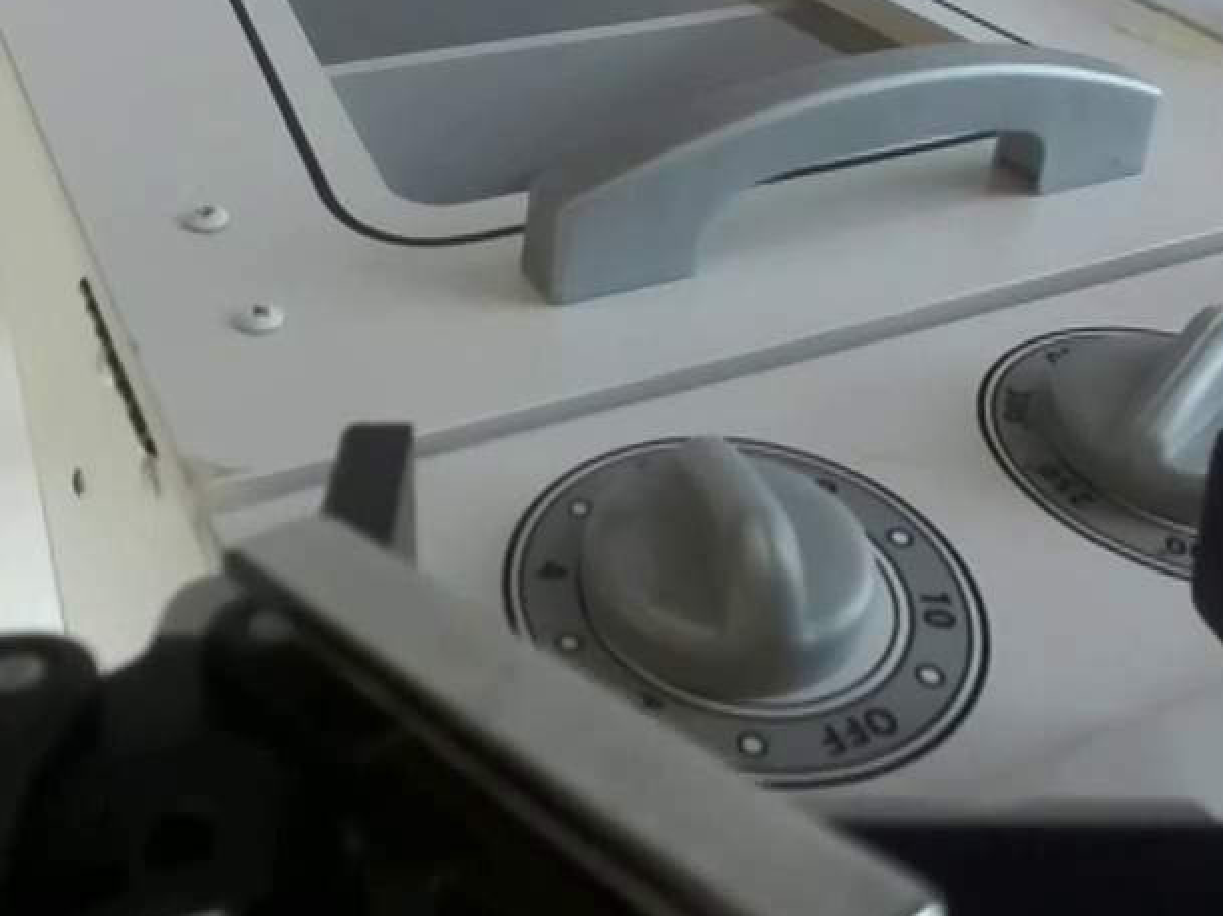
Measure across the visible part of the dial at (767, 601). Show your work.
Actual span ≈ 5.8 cm
Opposite edges: (567, 475), (956, 720)
Span in the image = √((956 − 567)² + (720 − 475)²) = 460 px
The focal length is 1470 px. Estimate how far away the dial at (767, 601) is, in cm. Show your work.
Distance = focal length × actual span ÷ span in the image = 1470 × 5.8 ÷ 460 = 18.5 cm
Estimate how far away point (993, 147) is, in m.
0.287
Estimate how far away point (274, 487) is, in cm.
19.7
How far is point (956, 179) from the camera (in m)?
0.276
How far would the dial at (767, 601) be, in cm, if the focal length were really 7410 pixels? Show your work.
Distance = focal length × actual span ÷ span in the image = 7410 × 5.8 ÷ 460 = 93.4 cm
